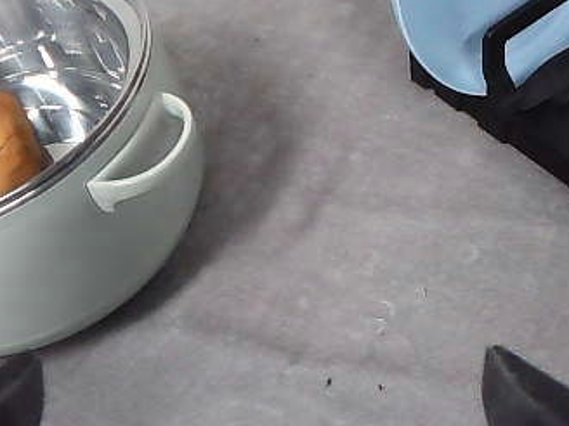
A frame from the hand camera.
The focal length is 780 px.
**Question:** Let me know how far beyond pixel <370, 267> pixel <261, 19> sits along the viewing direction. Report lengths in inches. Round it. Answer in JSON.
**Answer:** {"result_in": 7}

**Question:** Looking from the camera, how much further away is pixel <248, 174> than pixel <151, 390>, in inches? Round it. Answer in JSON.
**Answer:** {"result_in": 4}

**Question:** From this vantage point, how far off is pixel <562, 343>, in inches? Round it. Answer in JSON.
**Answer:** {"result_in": 17}

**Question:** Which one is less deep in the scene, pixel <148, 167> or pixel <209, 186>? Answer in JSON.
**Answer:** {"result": "pixel <148, 167>"}

